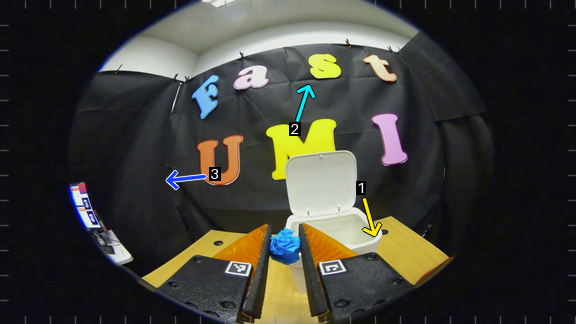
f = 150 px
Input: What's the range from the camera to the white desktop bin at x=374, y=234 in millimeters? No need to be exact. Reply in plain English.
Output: The white desktop bin at x=374, y=234 is at a depth of 212 mm.
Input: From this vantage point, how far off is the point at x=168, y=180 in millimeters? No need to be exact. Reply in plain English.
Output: In camera coordinates, the point at x=168, y=180 has a depth of 688 mm.
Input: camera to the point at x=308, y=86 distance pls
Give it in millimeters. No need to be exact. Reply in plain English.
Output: Seen from the camera, the point at x=308, y=86 lies at a depth of 654 mm.
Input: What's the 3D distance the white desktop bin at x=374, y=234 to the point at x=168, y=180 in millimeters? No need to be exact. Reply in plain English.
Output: A straight line from the white desktop bin at x=374, y=234 to the point at x=168, y=180 would be 1036 mm long.
